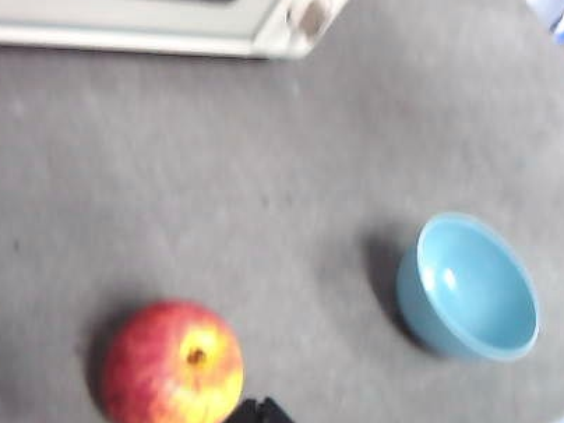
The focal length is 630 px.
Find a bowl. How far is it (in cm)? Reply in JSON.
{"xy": [471, 286], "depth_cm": 53.2}
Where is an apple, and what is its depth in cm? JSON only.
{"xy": [171, 372], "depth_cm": 34.1}
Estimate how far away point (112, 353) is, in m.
0.351
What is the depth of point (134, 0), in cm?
42.5
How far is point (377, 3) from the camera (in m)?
0.717
